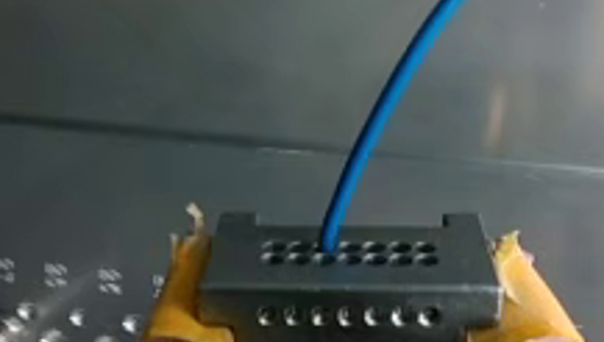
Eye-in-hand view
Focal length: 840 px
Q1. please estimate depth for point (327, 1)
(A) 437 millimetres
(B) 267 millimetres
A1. (B) 267 millimetres

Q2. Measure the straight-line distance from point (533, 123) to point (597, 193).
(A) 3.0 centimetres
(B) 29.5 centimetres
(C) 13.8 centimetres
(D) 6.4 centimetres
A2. (A) 3.0 centimetres

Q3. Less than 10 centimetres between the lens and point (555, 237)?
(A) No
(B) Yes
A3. (A) No

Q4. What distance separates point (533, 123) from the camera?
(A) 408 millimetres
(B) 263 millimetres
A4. (B) 263 millimetres

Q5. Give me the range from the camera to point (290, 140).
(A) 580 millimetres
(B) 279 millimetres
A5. (B) 279 millimetres

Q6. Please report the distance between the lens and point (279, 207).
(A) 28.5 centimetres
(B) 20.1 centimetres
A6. (A) 28.5 centimetres

